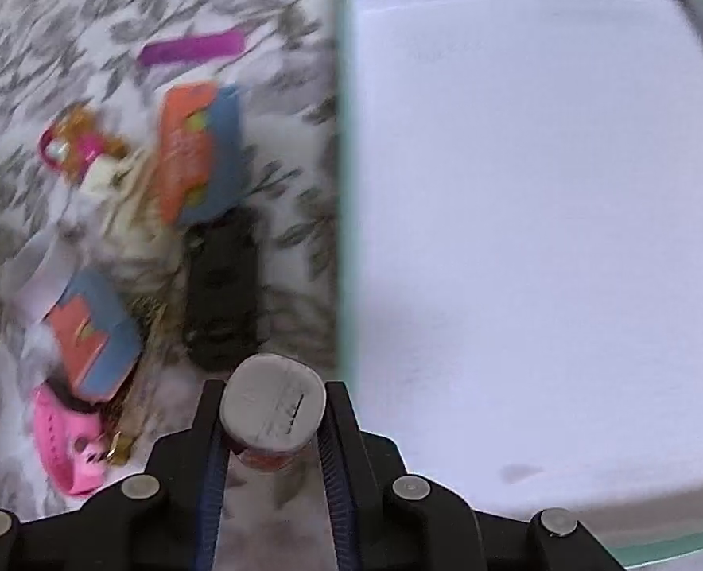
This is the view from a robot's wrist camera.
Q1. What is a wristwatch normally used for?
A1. It is worn on the wrist to tell the time.

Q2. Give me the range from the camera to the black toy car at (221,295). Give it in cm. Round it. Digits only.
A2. 20

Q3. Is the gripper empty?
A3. No, it is holding an object with a pale, rounded top.

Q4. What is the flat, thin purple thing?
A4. A purple strip

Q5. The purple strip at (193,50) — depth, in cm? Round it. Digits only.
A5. 28

